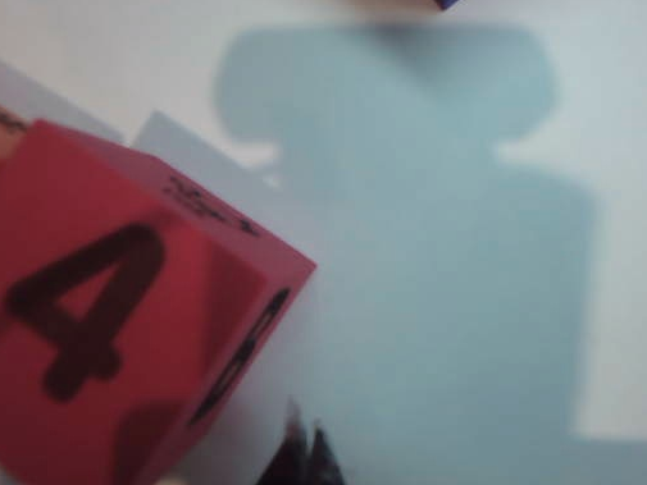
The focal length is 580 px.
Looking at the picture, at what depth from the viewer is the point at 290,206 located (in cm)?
14.9

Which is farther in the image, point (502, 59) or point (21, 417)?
point (502, 59)

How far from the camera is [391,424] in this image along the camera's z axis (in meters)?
0.144

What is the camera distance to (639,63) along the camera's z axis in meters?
0.137

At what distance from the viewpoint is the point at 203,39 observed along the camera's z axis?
15.2 centimetres

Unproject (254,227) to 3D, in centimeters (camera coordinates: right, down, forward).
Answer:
(-1.6, -0.4, 14.0)

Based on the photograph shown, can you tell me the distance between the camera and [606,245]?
13.7 centimetres

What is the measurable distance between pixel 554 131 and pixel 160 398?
10.7cm

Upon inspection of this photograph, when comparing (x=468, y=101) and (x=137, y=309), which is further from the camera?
(x=468, y=101)

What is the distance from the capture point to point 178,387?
0.099m

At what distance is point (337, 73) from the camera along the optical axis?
0.483ft

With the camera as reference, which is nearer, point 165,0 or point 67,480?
point 67,480

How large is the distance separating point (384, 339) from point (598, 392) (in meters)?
0.052

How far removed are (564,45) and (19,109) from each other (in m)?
0.142

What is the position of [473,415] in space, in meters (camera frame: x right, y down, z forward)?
(0.036, 0.042, 0.141)

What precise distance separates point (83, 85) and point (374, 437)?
0.117 metres

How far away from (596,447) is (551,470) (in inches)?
0.47

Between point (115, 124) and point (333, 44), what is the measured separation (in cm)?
6.0

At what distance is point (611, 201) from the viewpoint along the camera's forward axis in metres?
0.137

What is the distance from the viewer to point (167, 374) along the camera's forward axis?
0.099 meters

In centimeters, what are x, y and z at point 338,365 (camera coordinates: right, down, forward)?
(0.4, 3.0, 14.6)
